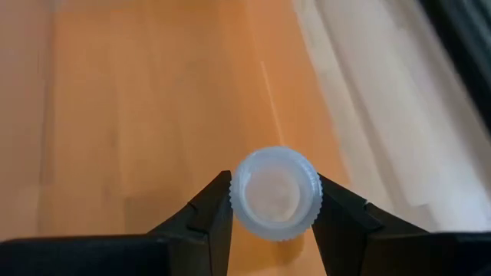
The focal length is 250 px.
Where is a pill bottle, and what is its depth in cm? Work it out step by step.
Position in the image: (275, 194)
Opposite edges: (244, 159), (308, 227)
Span in pixels = √((308 − 244)² + (227 − 159)²) = 93 px
Physical span ≈ 3.1 cm
Depth = focal length × physical span ÷ span in pixels = 250 × 3.1 ÷ 93 = 8.3 cm
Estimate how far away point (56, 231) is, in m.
0.158
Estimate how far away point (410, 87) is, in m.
0.208
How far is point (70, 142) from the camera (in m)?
0.178
